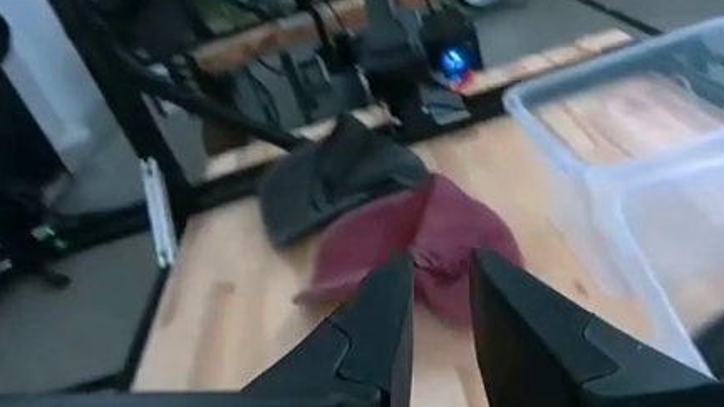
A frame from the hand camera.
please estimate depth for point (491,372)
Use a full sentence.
The estimated depth of point (491,372) from the camera is 95 mm.
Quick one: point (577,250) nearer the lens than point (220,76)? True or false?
True.
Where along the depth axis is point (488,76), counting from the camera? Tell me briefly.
The image puts point (488,76) at a depth of 924 mm.
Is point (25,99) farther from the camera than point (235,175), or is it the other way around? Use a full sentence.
Looking at point (25,99) and point (235,175), the one further back is point (25,99).
